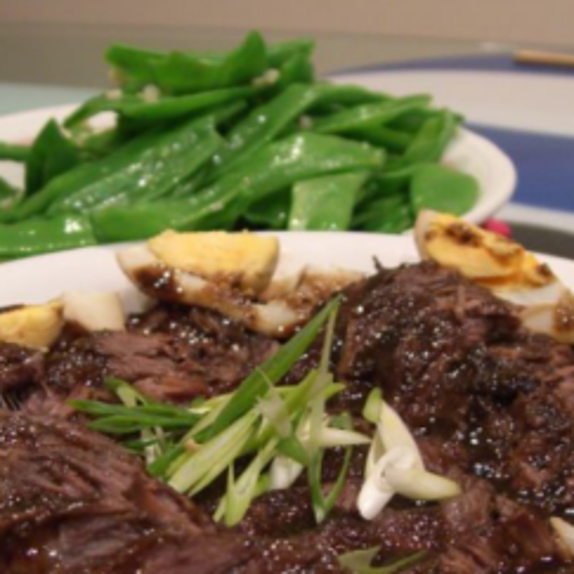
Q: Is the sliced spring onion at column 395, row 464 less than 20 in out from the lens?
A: Yes.
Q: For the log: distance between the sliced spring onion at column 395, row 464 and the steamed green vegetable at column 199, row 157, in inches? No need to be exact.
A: 10 in.
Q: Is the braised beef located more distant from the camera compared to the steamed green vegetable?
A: No.
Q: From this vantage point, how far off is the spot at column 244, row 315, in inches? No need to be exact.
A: 15 in.
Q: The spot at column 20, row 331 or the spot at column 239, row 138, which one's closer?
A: The spot at column 20, row 331.
